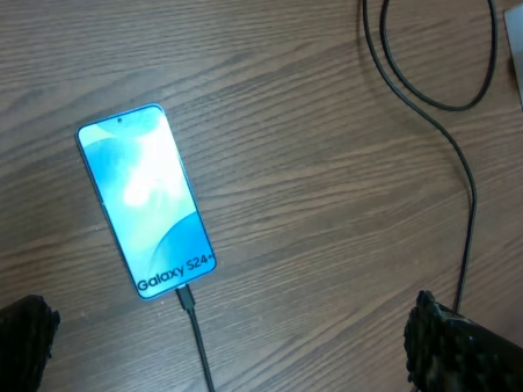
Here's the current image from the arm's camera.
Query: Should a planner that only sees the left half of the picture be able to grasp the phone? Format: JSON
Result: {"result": "yes"}
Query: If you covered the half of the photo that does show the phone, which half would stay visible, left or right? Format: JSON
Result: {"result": "right"}
